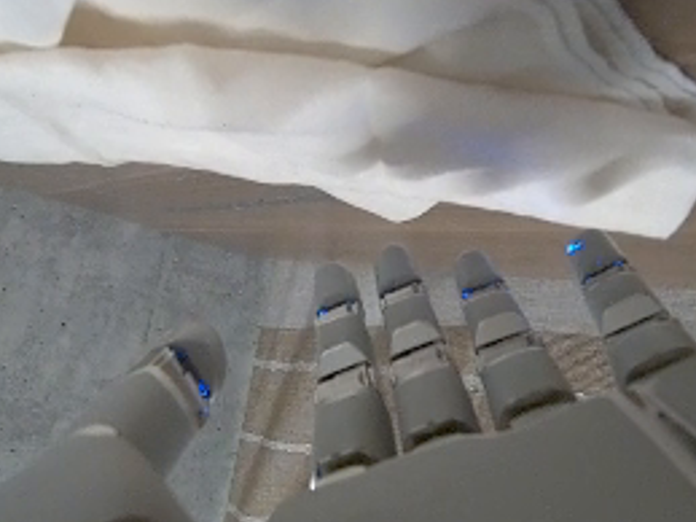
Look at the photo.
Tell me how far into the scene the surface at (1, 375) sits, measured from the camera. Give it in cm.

76.4 centimeters

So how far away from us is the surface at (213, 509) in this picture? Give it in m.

0.957 meters

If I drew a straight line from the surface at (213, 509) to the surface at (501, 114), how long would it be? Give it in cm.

92.1 centimeters

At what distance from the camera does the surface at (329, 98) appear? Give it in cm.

17.4 centimeters

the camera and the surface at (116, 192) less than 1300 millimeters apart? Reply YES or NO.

YES

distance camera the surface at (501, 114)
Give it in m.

0.179 meters

